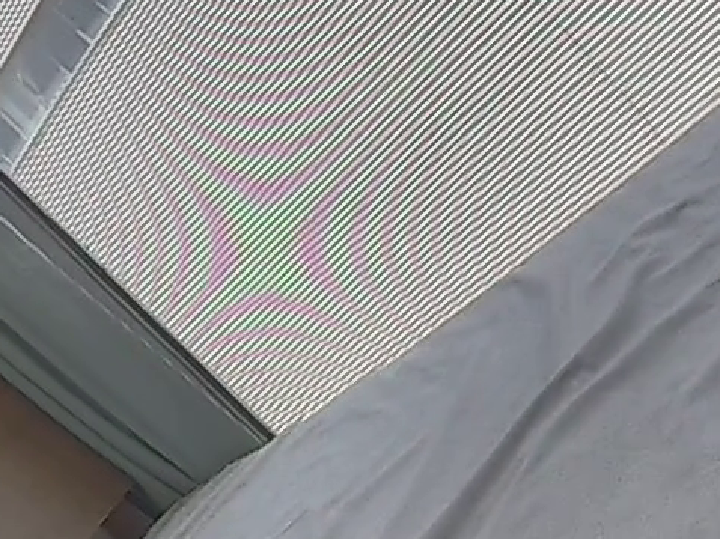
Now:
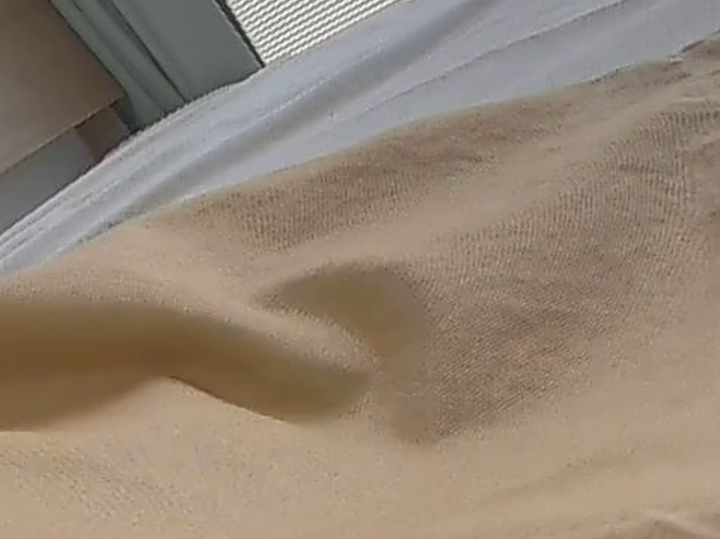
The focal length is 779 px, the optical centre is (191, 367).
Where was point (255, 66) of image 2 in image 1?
[253, 441]
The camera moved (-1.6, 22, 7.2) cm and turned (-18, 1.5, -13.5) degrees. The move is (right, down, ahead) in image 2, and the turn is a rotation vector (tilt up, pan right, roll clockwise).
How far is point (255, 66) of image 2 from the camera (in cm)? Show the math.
In image 1: (253, 441)
Lens distortion: too large to triangulate
Depth by eye ≈ 120.7 cm
